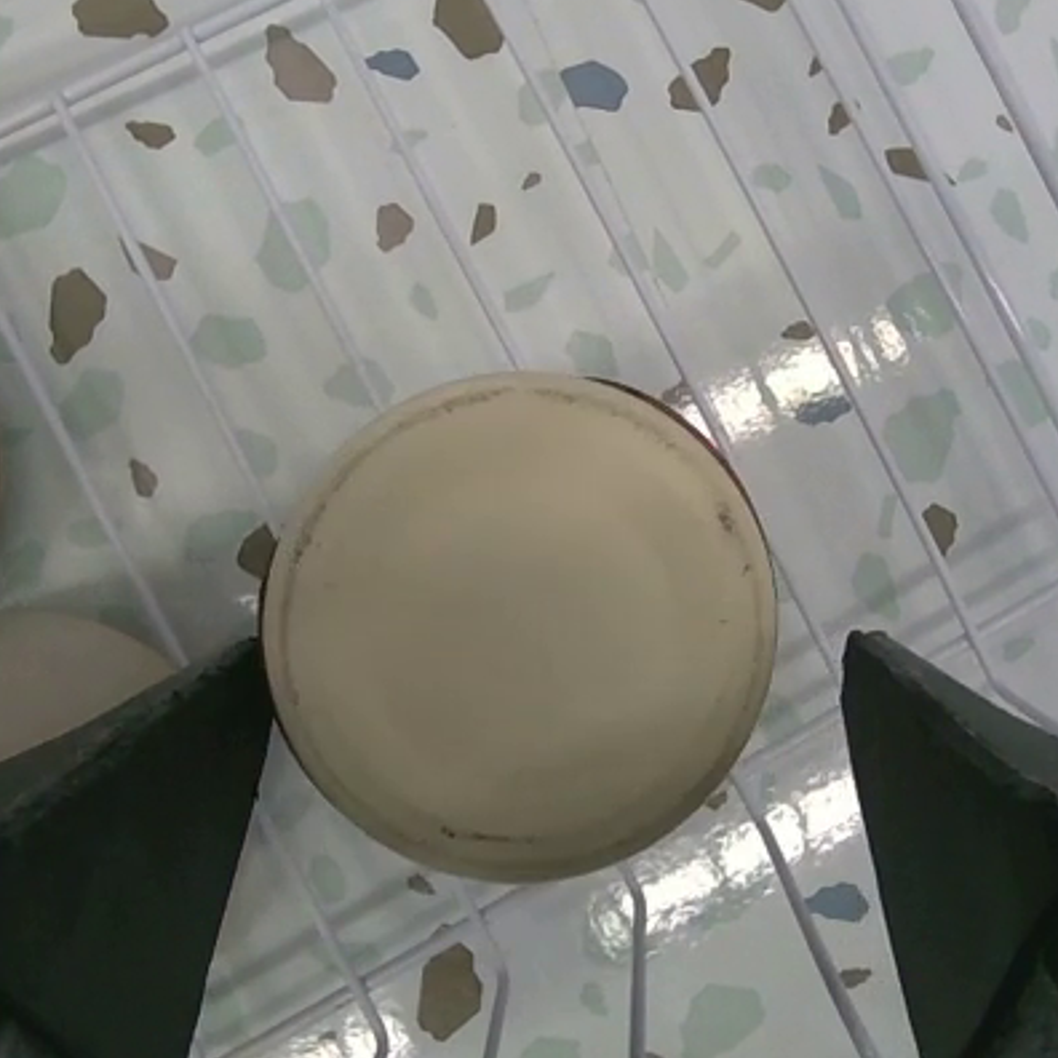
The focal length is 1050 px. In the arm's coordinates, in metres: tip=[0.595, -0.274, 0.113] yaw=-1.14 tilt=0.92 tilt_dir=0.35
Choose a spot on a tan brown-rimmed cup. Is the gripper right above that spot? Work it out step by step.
Tan brown-rimmed cup: at (522, 623)
Going straight down, the gripper lands at: (560, 650)
Error right in the picture ≈ -0.006 m
Error up in the picture ≈ 0.005 m
Picture right, in the arm's axes = (cos(yaw), sin(yaw)) = (cos(-1.14), sin(-1.14)) = (0.418, -0.909)
Picture up, in the arm's axes = (-sin(yaw), cos(yaw)) = (0.909, 0.418)
Move = error right × picture right + error up × picture up = -0.006 × (0.418, -0.909) + 0.005 × (0.909, 0.418) = (0.002, 0.008) m
New position = tip + move = (0.595, -0.274) + (0.002, 0.008) = (0.597, -0.266) m
Distance to move = √(0.002² + 0.008²) = 0.008 m
Lined up (within 0.02 m)? 0.008 < 0.02, so yes
